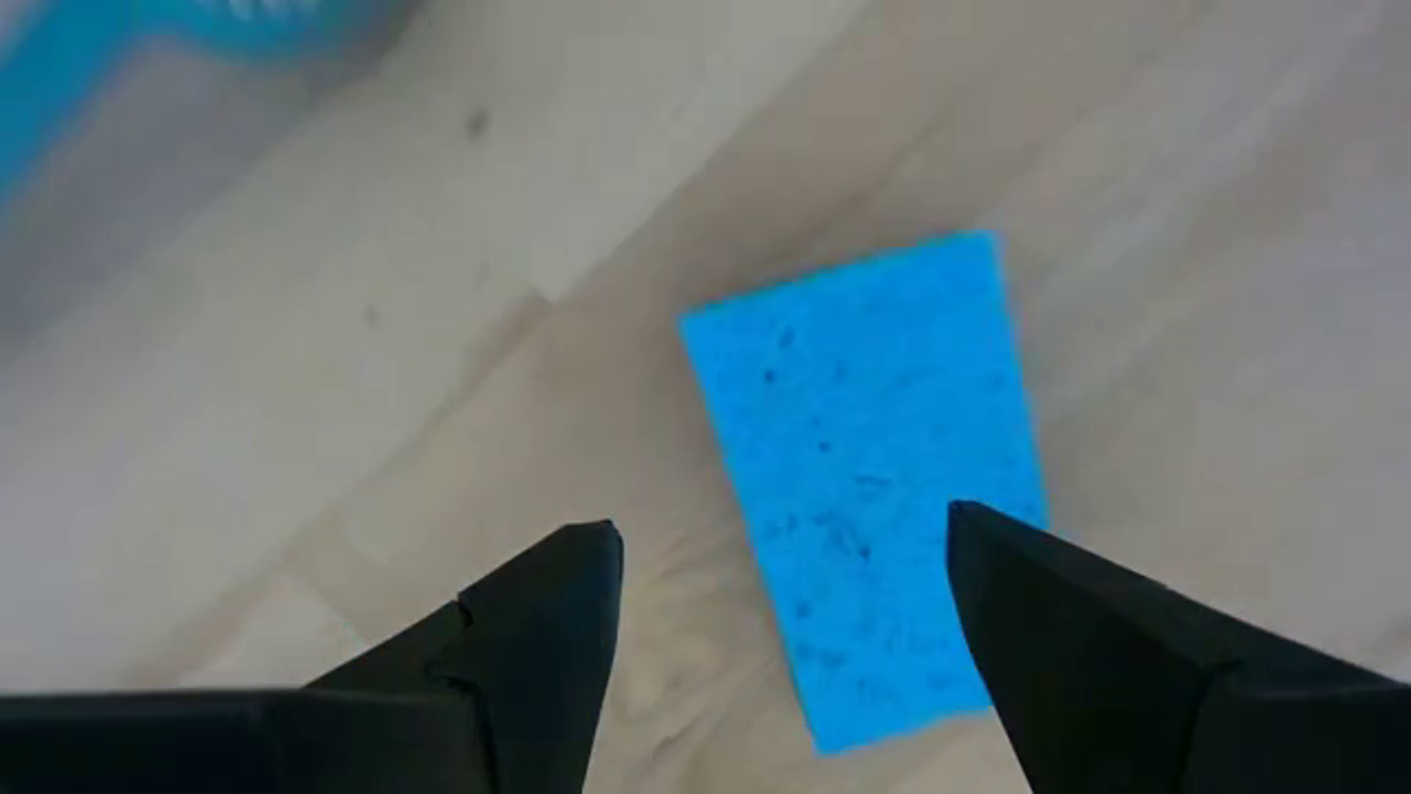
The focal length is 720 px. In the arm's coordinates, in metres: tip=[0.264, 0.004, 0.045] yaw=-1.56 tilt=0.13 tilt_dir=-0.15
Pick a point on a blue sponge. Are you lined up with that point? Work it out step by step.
Blue sponge: at (854, 362)
Where the gripper would land: (758, 462)
Error right in the picture ≈ 0.018 m
Error up in the picture ≈ 0.020 m
Picture right, in the arm's axes = (cos(yaw), sin(yaw)) = (cos(-1.56), sin(-1.56)) = (0.011, -1.000)
Picture up, in the arm's axes = (-sin(yaw), cos(yaw)) = (1.000, 0.011)
Move = error right × picture right + error up × picture up = 0.018 × (0.011, -1.000) + 0.020 × (1.000, 0.011) = (0.020, -0.018) m
Goal = tip + move = (0.264, 0.004) + (0.020, -0.018) = (0.284, -0.014) m
Length of the move = √(0.020² + (-0.018)²) = 0.027 m
Lined up (within 0.02 m)? 0.027 ≥ 0.02, so no
